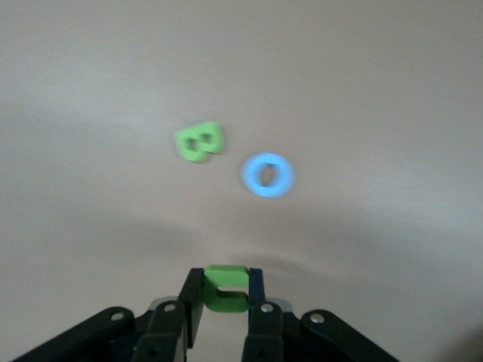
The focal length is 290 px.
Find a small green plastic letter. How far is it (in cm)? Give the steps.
Position in the image: (219, 275)
Edges: (225, 311), (226, 265)
Span in pixels = √((226 − 225)² + (311 − 265)²) = 46 px
True span ≈ 2.4 cm
Depth = focal length × true span ÷ span in pixels = 290 × 2.4 ÷ 46 = 15.1 cm
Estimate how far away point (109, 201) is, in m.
0.215
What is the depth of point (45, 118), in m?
0.212
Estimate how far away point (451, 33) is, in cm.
20.9
